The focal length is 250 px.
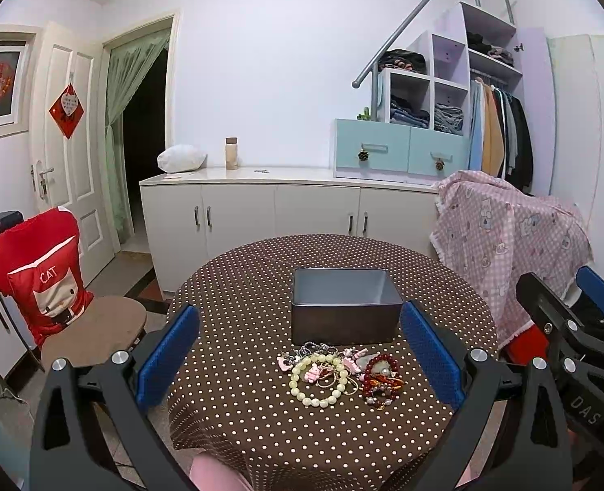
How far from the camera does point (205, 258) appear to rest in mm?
1270

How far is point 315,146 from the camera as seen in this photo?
1447 millimetres

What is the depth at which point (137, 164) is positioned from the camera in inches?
77.28

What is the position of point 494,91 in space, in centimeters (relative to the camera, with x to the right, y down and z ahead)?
(107.5, -82.9, 87.8)

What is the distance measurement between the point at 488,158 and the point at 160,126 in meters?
2.341

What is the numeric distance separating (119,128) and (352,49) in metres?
2.161

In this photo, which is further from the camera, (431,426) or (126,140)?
(126,140)

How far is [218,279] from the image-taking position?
0.451 meters

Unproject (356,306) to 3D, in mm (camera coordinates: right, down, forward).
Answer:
(65, 72, 288)

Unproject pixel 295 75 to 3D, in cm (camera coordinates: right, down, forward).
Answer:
(-3.9, -102.5, 127.2)

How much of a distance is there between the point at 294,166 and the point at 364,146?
0.533m

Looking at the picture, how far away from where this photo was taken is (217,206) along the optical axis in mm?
1153

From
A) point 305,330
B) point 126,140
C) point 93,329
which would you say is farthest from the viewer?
point 126,140

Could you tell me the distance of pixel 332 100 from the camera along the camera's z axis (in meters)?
1.327

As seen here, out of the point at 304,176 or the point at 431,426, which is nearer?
the point at 431,426

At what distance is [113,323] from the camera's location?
62.3 centimetres

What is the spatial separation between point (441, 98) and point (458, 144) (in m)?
0.325

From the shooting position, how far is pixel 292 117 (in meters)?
1.383

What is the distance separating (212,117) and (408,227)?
1.347m

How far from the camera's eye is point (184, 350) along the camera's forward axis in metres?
0.090

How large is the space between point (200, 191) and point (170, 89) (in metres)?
0.929

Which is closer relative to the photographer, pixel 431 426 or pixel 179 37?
pixel 431 426

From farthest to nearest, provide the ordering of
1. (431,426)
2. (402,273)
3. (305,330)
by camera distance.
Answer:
(402,273) > (305,330) > (431,426)
